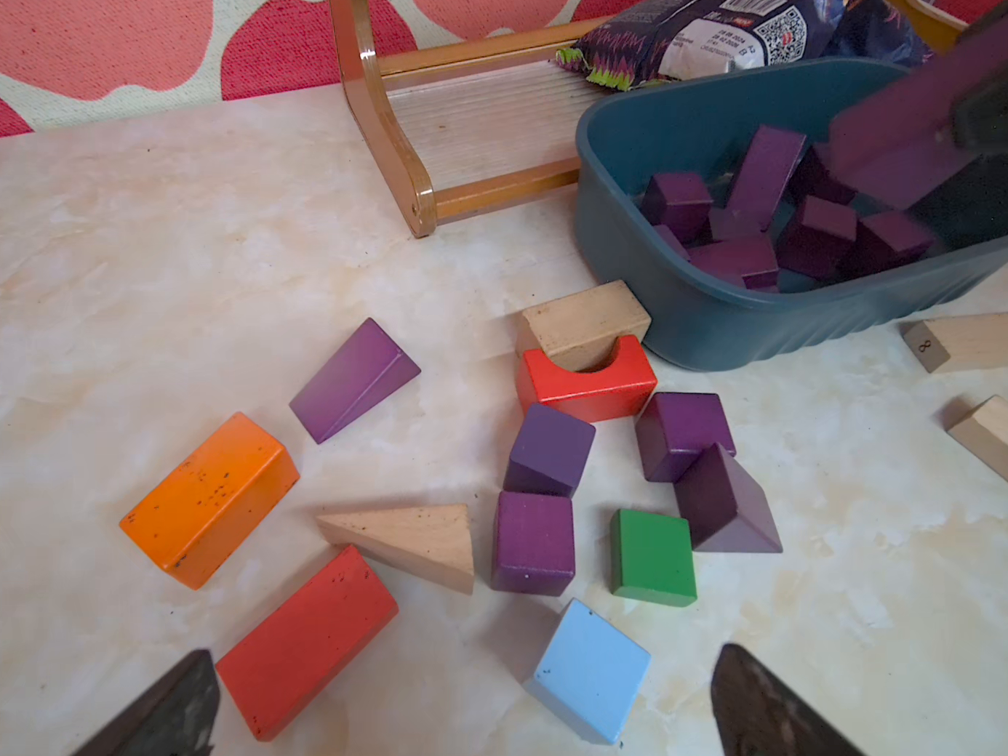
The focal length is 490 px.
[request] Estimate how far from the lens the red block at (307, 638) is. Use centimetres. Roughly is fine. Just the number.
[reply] 18
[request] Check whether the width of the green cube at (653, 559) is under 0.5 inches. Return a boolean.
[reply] False
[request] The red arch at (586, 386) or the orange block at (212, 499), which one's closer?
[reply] orange block
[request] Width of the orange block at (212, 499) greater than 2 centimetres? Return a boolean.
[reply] True
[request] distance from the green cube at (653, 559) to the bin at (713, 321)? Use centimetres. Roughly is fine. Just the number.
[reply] 10
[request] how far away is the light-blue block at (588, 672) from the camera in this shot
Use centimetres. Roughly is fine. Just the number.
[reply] 16
